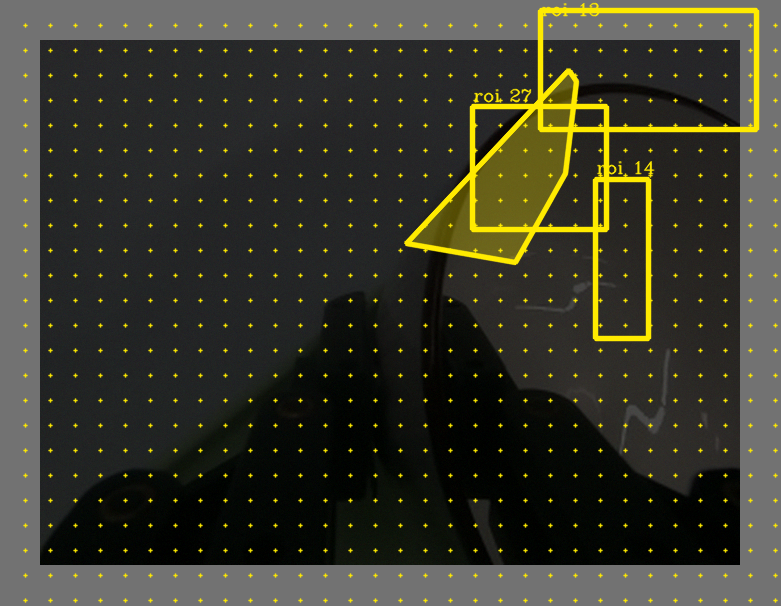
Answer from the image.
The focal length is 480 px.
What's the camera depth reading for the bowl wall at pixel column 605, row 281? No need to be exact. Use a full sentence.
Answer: The bowl wall at pixel column 605, row 281 sits 13 centimetres from the camera.
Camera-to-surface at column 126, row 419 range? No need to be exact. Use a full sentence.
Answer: From where the picture was taken, the surface at column 126, row 419 is about 10 centimetres away.
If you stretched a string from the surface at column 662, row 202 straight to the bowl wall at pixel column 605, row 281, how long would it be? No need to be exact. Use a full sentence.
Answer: Taking depth into account, the surface at column 662, row 202 and the bowl wall at pixel column 605, row 281 are 3 centimetres apart.
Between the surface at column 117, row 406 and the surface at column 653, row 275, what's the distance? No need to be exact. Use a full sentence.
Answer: Taking depth into account, the surface at column 117, row 406 and the surface at column 653, row 275 are 13 centimetres apart.
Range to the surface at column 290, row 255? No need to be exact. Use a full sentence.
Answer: The distance between the camera and the surface at column 290, row 255 comes out to 13 centimetres.
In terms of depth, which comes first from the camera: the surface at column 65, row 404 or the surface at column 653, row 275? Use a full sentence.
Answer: Looking at the surface at column 65, row 404 and the surface at column 653, row 275, what sits nearer the lens is the surface at column 65, row 404.
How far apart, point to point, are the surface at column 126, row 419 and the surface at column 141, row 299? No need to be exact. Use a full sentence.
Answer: A straight line from the surface at column 126, row 419 to the surface at column 141, row 299 would be 3 centimetres long.
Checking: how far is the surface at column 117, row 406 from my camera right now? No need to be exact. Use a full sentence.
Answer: The range from the camera to the surface at column 117, row 406 is 10 centimetres.
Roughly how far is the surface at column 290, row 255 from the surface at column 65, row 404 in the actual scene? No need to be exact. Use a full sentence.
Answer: The Euclidean distance from the surface at column 290, row 255 to the surface at column 65, row 404 measures 6 centimetres.
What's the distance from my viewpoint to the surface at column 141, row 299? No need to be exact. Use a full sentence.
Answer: The surface at column 141, row 299 appears at a camera distance of 11 centimetres.
